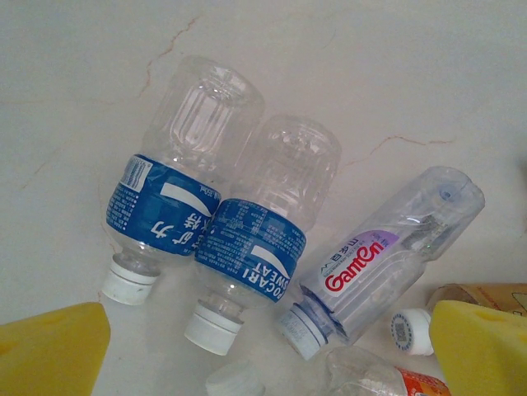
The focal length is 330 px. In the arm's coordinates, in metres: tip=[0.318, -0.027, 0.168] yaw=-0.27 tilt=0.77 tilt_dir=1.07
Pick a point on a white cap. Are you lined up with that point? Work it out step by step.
White cap: pixel (410, 323)
Spot straight below the gripper: (230, 307)
Gap right in the image: about 0.120 m
Gap up in the image: about -0.013 m
Image right, in the arm's axes = (cos(yaw), sin(yaw)) = (cos(-0.27), sin(-0.27)) = (0.964, -0.267)
Image up, in the arm's axes = (-sin(yaw), cos(yaw)) = (0.267, 0.964)
Move = gap right * image right + gap up * image up = 0.120 * (0.964, -0.267) + (-0.013) * (0.267, 0.964) = (0.112, -0.045) m
New position = tip + move = (0.318, -0.027) + (0.112, -0.045) = (0.430, -0.072) m
Length of the move = sqrt(0.112^2 + (-0.045)^2) = 0.121 m
Lined up (within 0.02 m)? 0.121 >= 0.02, so no
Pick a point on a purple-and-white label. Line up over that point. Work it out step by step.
Purple-and-white label: pixel (357, 256)
Spot straight below the gripper: (230, 307)
Gap right in the image: about 0.082 m
Gap up in the image: about 0.031 m
Image right, in the arm's axes = (cos(yaw), sin(yaw)) = (cos(-0.27), sin(-0.27)) = (0.964, -0.267)
Image up, in the arm's axes = (-sin(yaw), cos(yaw)) = (0.267, 0.964)
Move = gap right * image right + gap up * image up = 0.082 * (0.964, -0.267) + 0.031 * (0.267, 0.964) = (0.087, 0.008) m
New position = tip + move = (0.318, -0.027) + (0.087, 0.008) = (0.405, -0.019) m
Length of the move = sqrt(0.087^2 + 0.008^2) = 0.087 m
Already lined up (within 0.02 m)? 0.087 >= 0.02, so no
